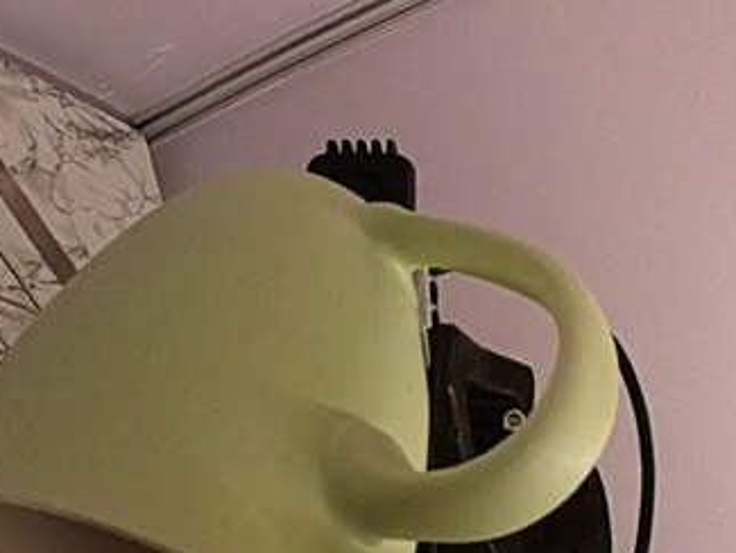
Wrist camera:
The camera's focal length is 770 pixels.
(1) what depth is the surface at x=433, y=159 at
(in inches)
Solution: approx. 30.7 in
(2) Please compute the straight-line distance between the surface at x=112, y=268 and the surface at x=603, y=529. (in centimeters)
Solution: approx. 21.5 cm
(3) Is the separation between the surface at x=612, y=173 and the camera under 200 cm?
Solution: yes
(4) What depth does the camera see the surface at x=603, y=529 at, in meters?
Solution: approx. 0.265 m
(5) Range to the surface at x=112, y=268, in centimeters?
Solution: approx. 12.3 cm
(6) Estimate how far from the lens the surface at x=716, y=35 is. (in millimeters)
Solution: approx. 718 mm
